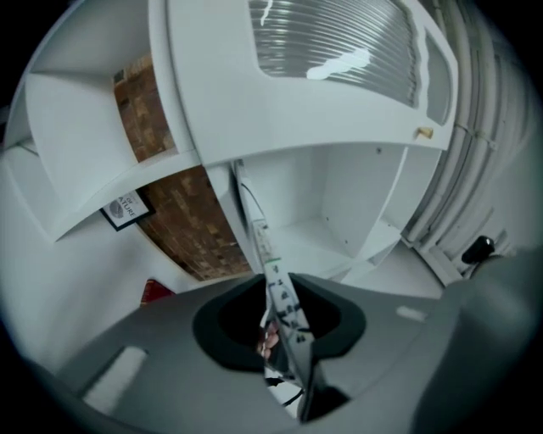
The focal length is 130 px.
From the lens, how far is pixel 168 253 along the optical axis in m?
0.563

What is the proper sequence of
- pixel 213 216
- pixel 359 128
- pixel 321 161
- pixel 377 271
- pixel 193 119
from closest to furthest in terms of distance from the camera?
pixel 193 119
pixel 359 128
pixel 321 161
pixel 213 216
pixel 377 271

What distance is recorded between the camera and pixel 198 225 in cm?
51.1

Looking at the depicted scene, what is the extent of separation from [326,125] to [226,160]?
95mm

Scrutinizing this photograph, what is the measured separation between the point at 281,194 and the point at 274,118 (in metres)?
0.362

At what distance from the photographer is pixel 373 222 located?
0.284 metres

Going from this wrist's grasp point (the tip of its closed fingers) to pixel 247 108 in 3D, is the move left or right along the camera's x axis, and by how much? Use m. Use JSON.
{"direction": "left", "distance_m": 0.027}

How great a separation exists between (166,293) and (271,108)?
2.407 ft

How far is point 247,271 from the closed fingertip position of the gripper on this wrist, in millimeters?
716

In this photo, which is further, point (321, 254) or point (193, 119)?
point (321, 254)

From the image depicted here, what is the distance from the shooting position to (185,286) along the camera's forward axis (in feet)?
2.001

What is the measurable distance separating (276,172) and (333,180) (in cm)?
20.2

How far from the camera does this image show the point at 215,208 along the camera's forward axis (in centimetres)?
48.6

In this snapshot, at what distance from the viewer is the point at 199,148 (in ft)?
0.283

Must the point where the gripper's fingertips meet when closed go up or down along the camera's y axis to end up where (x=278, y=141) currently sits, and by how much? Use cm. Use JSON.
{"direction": "up", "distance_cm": 11.5}

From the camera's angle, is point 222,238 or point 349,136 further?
point 222,238

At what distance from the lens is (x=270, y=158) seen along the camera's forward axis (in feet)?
1.179

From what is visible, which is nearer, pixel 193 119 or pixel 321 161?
pixel 193 119

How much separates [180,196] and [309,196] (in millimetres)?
489

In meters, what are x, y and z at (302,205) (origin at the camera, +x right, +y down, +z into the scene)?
(0.118, -0.034, 0.508)

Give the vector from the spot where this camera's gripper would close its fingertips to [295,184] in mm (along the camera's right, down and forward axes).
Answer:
(71, -158, 328)

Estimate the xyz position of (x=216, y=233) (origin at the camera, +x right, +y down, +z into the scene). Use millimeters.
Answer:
(-264, 92, 566)

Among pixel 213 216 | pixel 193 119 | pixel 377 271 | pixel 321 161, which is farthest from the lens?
pixel 377 271

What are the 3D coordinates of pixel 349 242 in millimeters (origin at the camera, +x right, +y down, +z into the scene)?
(265, 102, 405)

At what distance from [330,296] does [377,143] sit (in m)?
0.316

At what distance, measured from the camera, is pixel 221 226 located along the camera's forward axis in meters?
0.548

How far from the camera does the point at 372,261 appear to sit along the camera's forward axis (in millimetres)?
634
